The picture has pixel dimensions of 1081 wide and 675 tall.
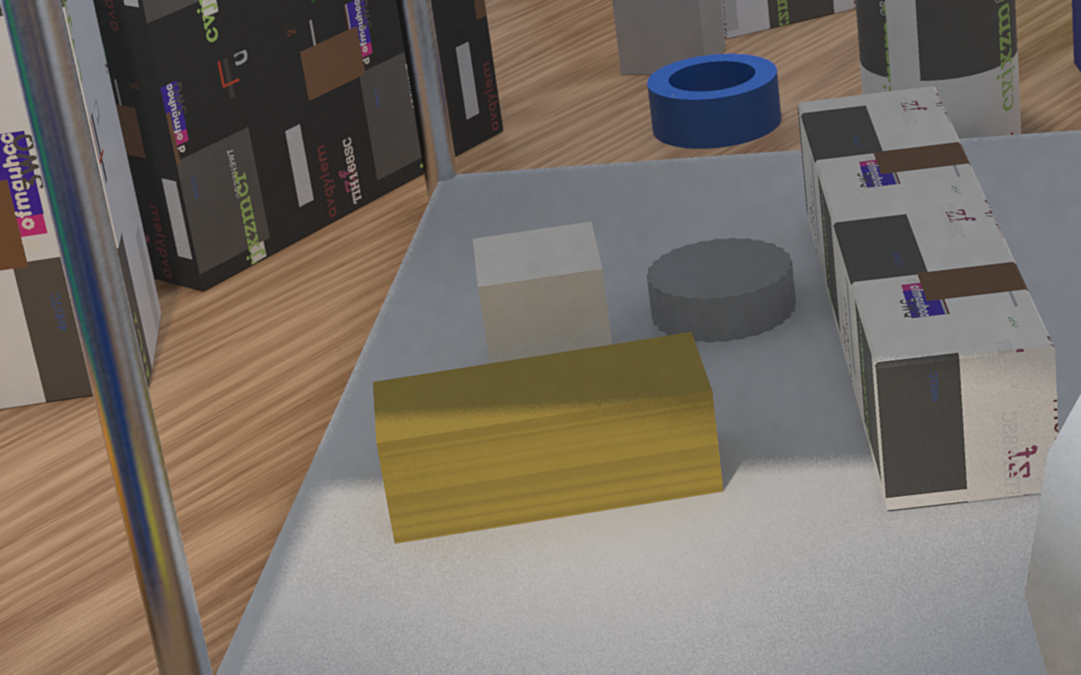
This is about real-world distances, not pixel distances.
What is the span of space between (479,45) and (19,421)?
0.801 feet

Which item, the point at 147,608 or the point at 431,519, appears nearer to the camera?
the point at 147,608

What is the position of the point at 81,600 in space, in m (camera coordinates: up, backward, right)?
(-0.069, -0.617, -0.120)

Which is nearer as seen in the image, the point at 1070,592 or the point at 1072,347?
the point at 1070,592

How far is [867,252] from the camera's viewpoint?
614 millimetres

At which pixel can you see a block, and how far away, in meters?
[546,437], 0.581 meters

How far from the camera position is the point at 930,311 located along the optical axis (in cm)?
57.8

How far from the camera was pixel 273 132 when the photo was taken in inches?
31.52

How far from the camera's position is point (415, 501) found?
58.5cm

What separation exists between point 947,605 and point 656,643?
0.07 metres

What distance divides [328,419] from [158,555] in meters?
0.19

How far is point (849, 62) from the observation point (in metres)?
0.91

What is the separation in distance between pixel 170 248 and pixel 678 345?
9.76 inches

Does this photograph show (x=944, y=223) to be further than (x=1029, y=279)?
No

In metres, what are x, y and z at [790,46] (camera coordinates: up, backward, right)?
(0.115, -0.938, 0.099)

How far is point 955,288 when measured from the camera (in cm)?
58.8

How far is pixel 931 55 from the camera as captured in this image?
779mm

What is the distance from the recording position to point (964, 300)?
58.1cm
